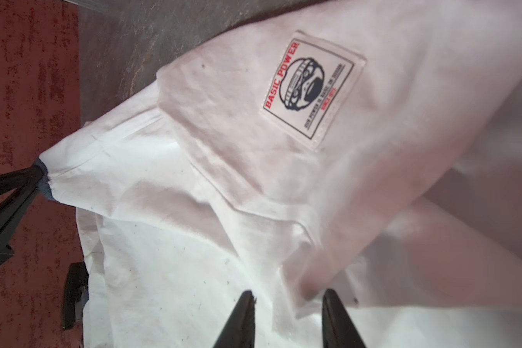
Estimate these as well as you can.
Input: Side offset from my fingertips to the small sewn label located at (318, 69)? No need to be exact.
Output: right 17 mm
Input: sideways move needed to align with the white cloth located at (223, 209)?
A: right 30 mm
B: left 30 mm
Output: B
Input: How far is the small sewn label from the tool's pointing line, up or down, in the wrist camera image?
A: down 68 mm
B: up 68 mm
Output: B
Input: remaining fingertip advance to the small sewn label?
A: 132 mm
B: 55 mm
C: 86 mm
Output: B
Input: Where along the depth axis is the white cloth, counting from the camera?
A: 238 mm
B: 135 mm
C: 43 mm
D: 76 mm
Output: B
